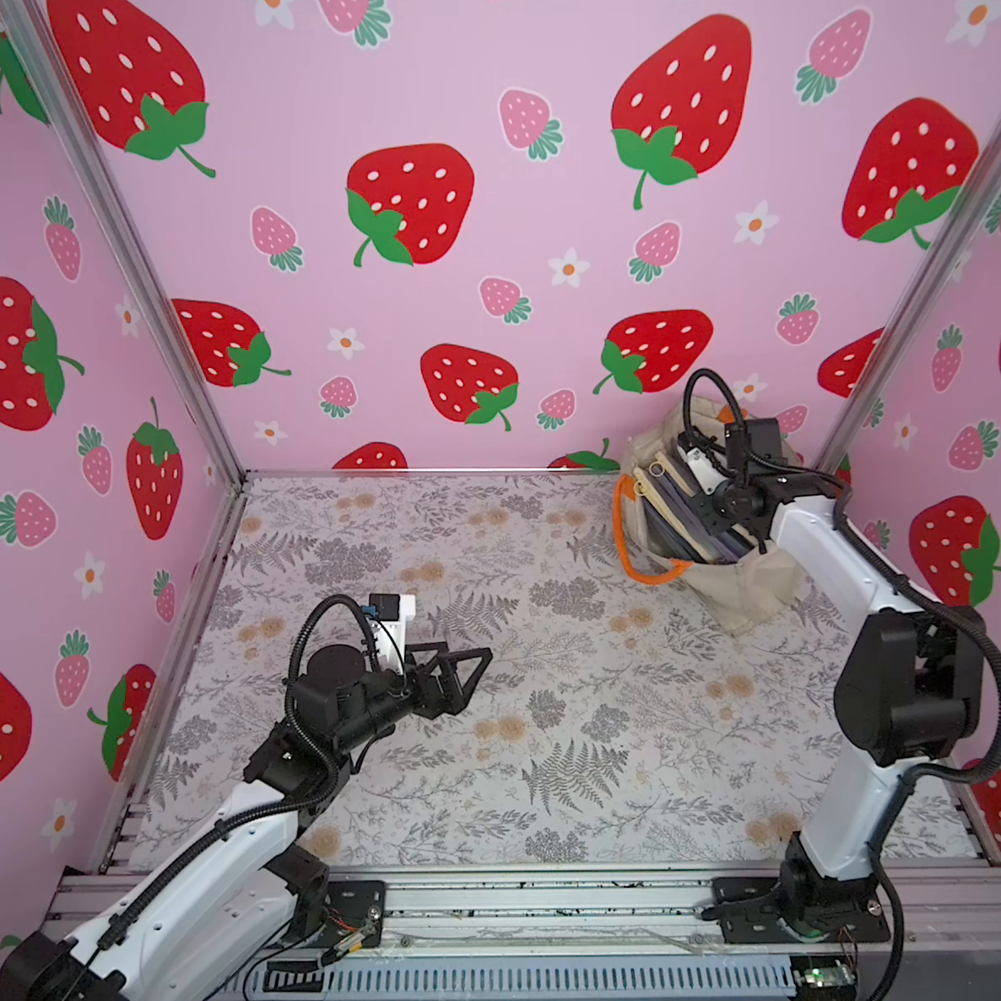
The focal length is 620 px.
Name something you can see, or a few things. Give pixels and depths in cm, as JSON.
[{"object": "aluminium front rail", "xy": [949, 936], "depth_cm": 74.5}]
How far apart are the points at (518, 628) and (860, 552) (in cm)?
54.8
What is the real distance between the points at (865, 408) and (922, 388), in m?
0.147
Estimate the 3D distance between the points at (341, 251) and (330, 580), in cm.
53.4
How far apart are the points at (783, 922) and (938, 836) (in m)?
0.264
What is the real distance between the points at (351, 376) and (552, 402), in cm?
37.0
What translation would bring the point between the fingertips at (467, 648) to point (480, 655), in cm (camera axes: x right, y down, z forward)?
1.8, -0.2, -5.1
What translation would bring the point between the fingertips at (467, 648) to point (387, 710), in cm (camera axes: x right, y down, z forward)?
-8.2, 4.9, -9.8
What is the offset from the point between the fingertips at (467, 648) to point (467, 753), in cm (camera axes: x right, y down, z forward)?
-0.5, 17.2, 11.3
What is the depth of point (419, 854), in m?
0.805
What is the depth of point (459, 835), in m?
0.818
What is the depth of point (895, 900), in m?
0.659
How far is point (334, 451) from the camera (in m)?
1.229
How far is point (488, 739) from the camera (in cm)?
89.9
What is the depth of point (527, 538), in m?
1.142
